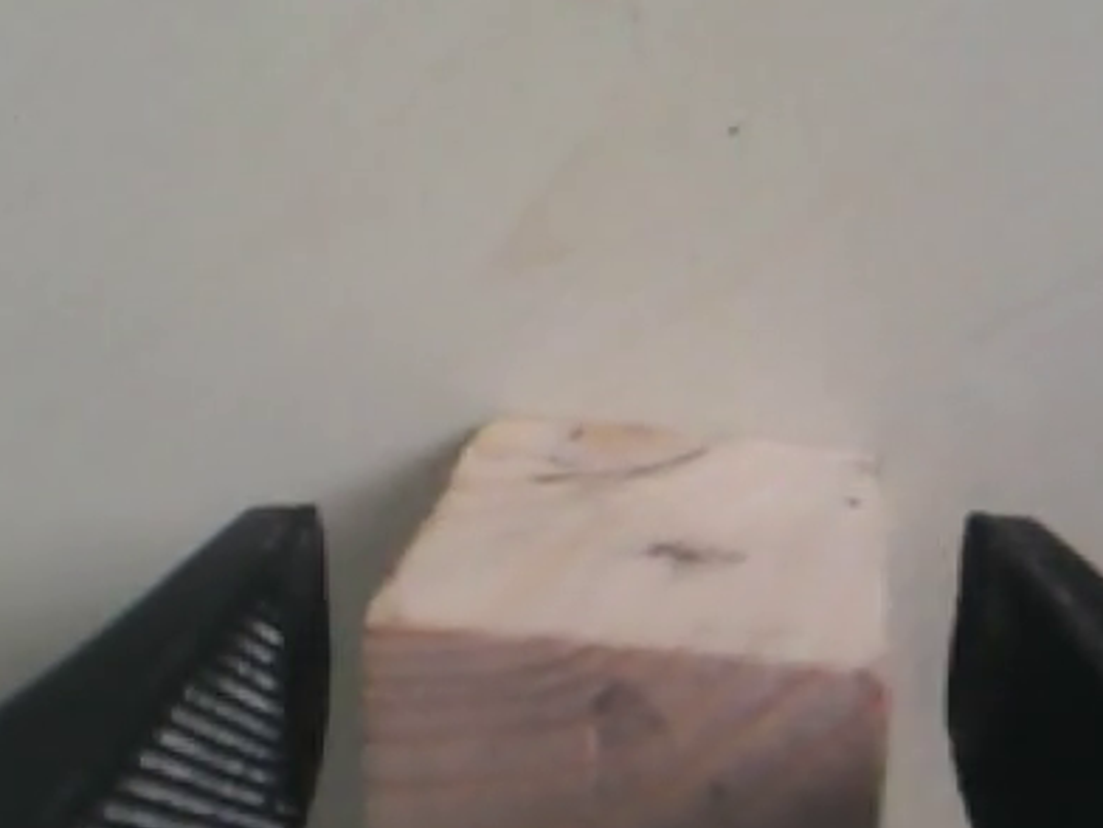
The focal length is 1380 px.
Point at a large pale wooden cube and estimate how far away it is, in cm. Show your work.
Pixel: (628, 702)
Endpoints: (367, 701), (884, 701)
Size in pixels = 884 - 367 = 517 px
Physical size ≈ 3.7 cm
Distance from the camera = focal length × physical size / size in pixels = 1380 × 3.7 / 517 = 9.9 cm
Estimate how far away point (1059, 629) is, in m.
0.096
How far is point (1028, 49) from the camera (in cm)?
12.5
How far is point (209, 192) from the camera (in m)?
0.136
